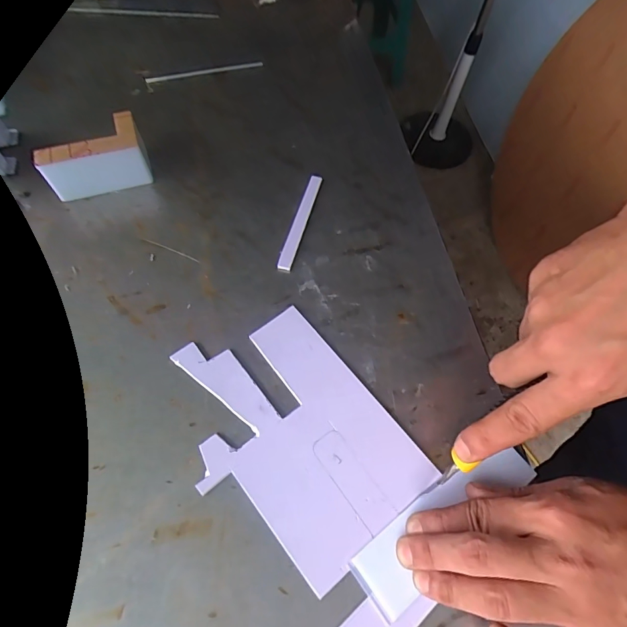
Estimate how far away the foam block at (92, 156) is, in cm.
36.6
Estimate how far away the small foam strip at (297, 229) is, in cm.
36.5
